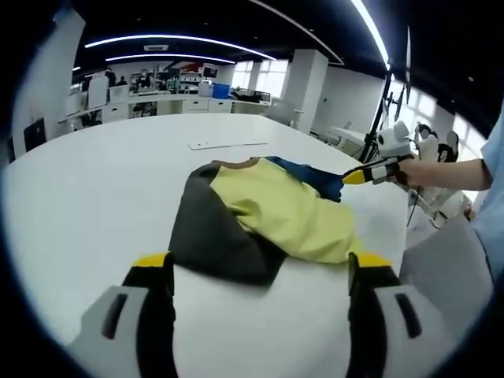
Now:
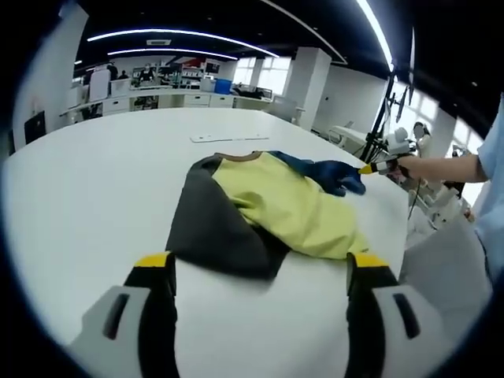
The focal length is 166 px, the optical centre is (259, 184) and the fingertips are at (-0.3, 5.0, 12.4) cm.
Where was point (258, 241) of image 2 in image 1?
[255, 248]
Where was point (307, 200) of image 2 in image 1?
[304, 206]
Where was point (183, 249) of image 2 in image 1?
[182, 256]
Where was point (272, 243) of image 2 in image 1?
[269, 250]
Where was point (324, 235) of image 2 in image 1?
[321, 240]
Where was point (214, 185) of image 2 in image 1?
[212, 193]
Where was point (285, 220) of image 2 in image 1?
[282, 227]
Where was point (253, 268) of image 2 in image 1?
[251, 274]
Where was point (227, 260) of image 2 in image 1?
[225, 267]
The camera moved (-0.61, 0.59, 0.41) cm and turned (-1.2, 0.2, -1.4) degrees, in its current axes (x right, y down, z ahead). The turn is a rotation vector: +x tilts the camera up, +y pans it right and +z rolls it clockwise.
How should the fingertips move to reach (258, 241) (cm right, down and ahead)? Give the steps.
Match in image 1: (255, 248)
Lens distortion: small
Corrected for the turn = (255, 248) rotated by (1.2, -0.2, 1.4) degrees = (253, 244)
Parallax in x = 253 - 258 = -5 px, too small to triangulate
Estimated depth ≈ 18.0 cm
Right of the camera ≈ -0.1 cm
Down from the camera ≈ 6.4 cm
Offset = (right, down, depth) - fingertips = (-0.1, 6.4, 18.0) - (-0.3, 5.0, 12.4) = (0.2, 1.4, 5.6) cm
If I closed now, would that point be between the fingertips? no
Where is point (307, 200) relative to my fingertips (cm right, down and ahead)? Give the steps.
Match in image 1: (304, 206)
Lens distortion: small
Corrected for the turn = (304, 206) rotated by (1.2, -0.2, 1.4) degrees = (303, 204)
Parallax in x = 303 - 307 = -4 px, too small to triangulate
Estimated depth ≈ 27.2 cm
Right of the camera ≈ 8.1 cm
Down from the camera ≈ 2.7 cm
Offset = (right, down, depth) - fingertips = (8.1, 2.7, 27.2) - (-0.3, 5.0, 12.4) = (8.4, -2.3, 14.8) cm
If I closed now, would that point be between the fingertips? no
